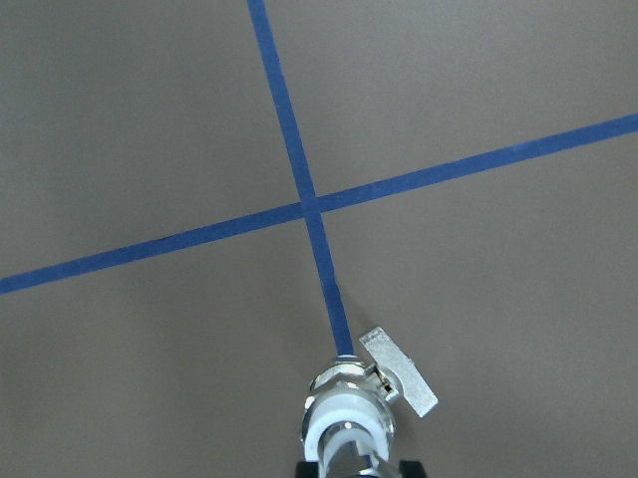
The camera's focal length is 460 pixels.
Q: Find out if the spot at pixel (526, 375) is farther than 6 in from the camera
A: yes
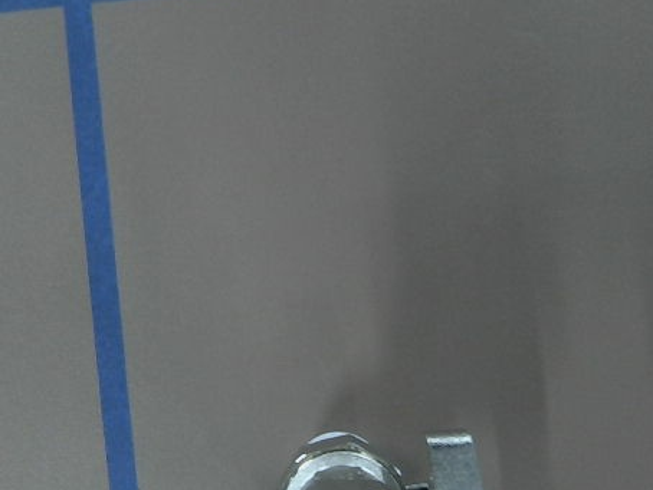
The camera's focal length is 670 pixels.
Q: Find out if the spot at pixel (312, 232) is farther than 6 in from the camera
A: yes
